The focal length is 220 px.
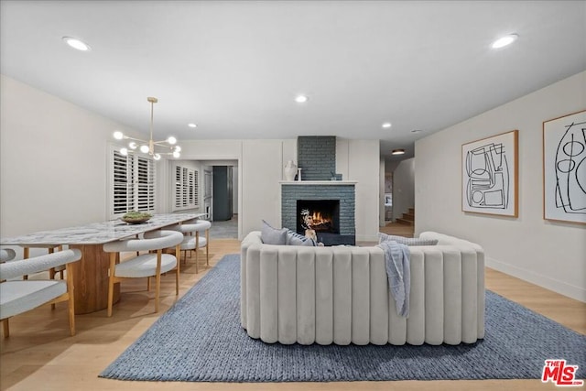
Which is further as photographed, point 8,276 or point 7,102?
point 7,102

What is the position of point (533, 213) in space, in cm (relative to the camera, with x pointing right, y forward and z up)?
(310, 286, -24)

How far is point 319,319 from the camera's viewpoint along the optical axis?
5.39 feet

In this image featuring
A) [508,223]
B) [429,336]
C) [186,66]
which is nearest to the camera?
[429,336]

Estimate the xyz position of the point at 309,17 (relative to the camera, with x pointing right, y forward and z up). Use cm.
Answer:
(12, 161, 129)

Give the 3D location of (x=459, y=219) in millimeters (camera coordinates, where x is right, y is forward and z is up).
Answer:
(3107, 4137, -445)

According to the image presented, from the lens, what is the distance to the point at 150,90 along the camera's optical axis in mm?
2754

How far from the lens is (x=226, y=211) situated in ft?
31.2

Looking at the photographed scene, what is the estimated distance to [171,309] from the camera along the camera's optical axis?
7.30 ft

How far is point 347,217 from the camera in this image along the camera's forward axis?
4.86 metres

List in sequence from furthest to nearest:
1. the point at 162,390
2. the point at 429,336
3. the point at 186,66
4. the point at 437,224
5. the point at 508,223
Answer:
the point at 437,224
the point at 508,223
the point at 186,66
the point at 429,336
the point at 162,390

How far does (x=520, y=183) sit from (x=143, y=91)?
5.11 metres

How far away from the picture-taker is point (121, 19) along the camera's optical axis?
1.63 meters

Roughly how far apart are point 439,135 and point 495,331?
13.1ft

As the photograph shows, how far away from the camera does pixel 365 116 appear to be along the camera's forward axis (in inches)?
148

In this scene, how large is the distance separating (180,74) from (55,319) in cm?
266

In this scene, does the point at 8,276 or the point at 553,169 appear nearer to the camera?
the point at 8,276

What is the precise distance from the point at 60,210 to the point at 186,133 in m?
2.48

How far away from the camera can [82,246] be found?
2.18 m

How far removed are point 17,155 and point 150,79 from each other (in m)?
1.85

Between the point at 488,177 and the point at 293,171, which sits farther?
the point at 293,171

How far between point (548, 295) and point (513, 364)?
1758 mm

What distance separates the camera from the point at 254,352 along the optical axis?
5.29 ft
